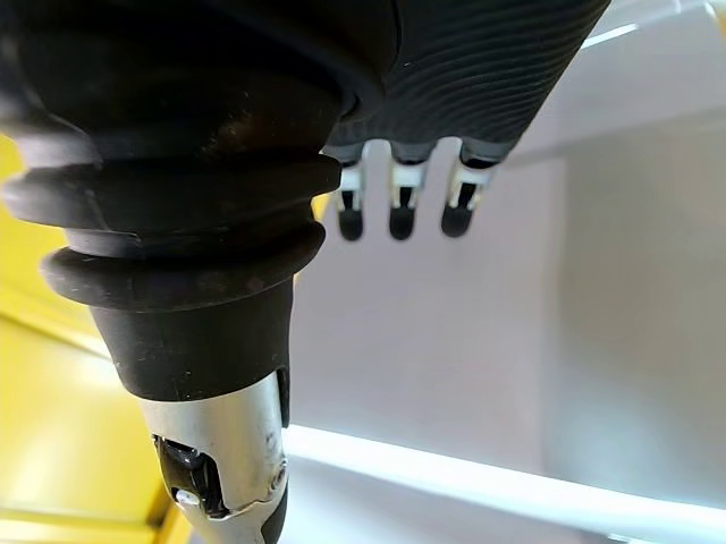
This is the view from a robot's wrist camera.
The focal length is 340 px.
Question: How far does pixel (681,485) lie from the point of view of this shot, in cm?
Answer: 46.8 cm from the camera.

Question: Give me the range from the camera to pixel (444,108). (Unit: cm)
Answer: The camera is 8.8 cm from pixel (444,108).

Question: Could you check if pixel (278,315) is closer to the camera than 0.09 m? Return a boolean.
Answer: True

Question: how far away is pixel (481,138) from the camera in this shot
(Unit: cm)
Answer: Estimated at 10.3 cm.

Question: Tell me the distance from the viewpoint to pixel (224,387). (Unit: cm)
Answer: It's roughly 6.7 cm from the lens.

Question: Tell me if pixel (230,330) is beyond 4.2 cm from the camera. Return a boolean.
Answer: True

